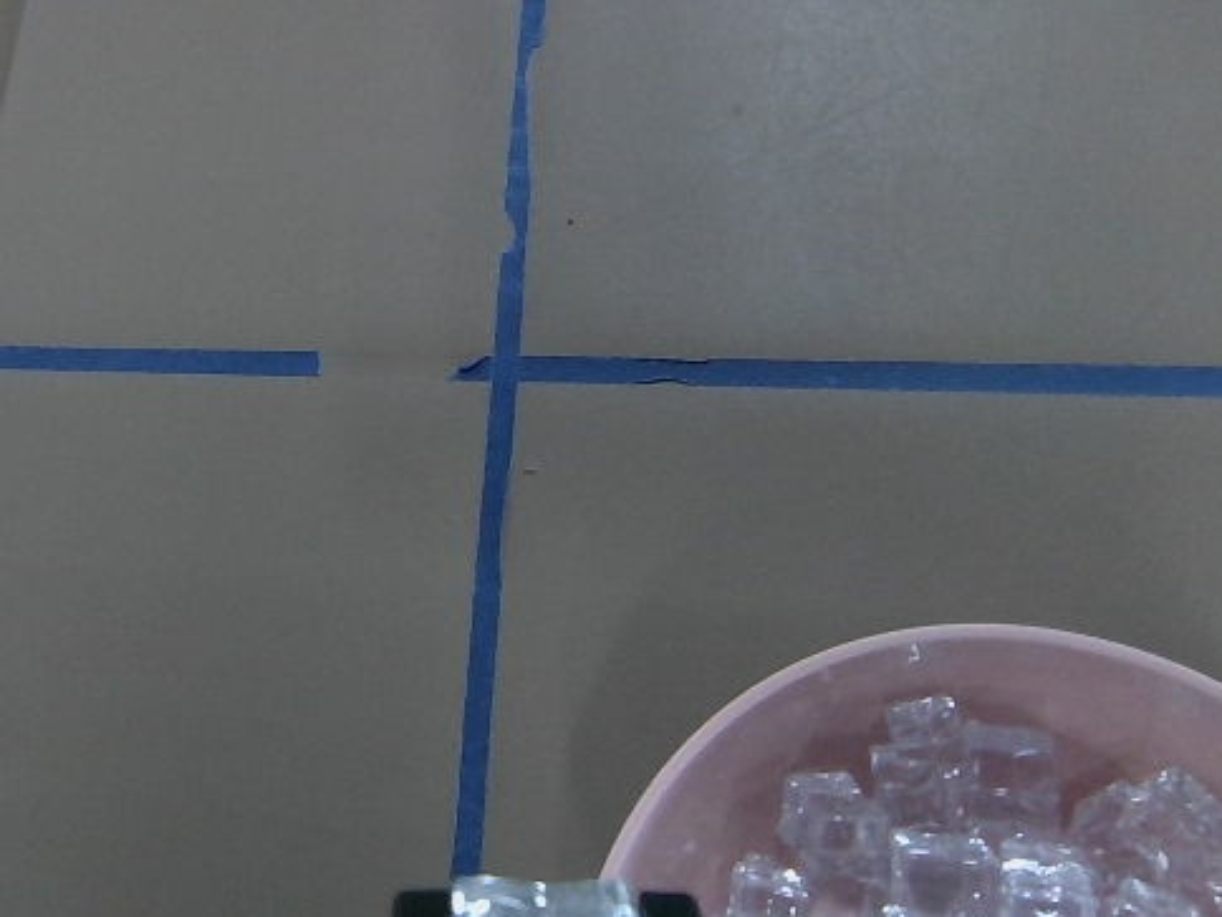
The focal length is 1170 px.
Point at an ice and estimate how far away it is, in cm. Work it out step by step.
Position in the image: (1046, 882)
Opposite edges: (998, 889), (1094, 889)
Apparent size = 1094 − 998 = 96 px
True size ≈ 2.3 cm
Distance from the camera = focal length × true size / apparent size = 1170 × 2.3 / 96 = 28.0 cm
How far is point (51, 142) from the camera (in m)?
0.509
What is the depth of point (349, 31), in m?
0.491
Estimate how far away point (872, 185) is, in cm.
41.9
